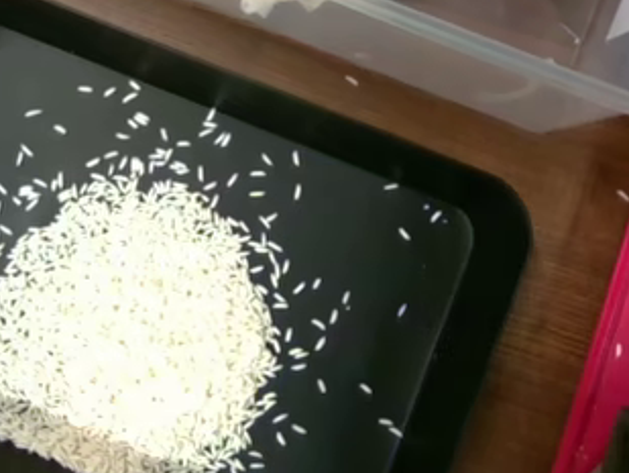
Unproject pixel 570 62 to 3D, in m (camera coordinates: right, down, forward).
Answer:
(0.116, -0.079, 0.299)

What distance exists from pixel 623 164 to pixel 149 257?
0.22 meters

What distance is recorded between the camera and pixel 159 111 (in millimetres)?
284

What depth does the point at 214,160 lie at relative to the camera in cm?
28.5

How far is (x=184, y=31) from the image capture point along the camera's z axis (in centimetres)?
28.9

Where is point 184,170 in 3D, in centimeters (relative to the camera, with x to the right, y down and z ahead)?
(-5.7, -2.9, 28.4)

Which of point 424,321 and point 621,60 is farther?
point 424,321

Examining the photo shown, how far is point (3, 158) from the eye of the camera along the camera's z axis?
279 millimetres

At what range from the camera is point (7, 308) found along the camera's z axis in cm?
27.9

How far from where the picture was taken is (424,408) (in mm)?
289

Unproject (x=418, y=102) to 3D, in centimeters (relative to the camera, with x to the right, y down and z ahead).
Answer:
(4.6, -6.0, 29.6)

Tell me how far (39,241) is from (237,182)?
88 mm

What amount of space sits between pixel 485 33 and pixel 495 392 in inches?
6.30

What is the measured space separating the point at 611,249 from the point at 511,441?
9.6cm

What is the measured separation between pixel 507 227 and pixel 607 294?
6.7cm

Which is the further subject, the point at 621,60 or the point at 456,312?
the point at 456,312

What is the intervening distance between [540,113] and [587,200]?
0.07 metres

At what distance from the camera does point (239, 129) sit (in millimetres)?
286

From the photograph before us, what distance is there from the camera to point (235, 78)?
267mm

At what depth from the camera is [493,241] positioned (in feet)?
0.92
